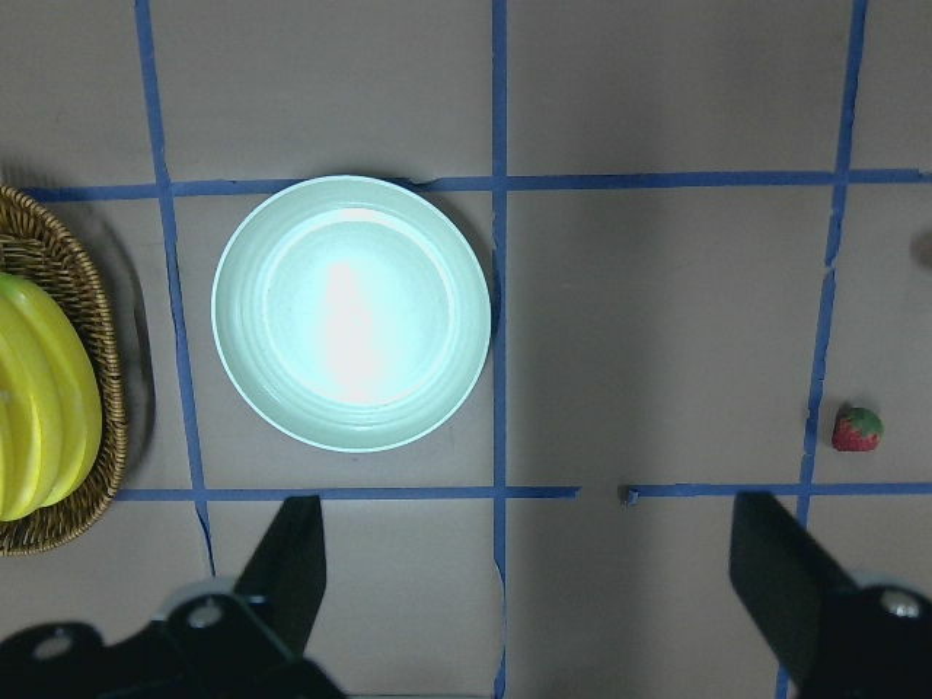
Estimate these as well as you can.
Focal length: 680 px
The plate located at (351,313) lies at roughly 49 cm from the camera.
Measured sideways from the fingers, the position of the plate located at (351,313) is 11 cm to the left.
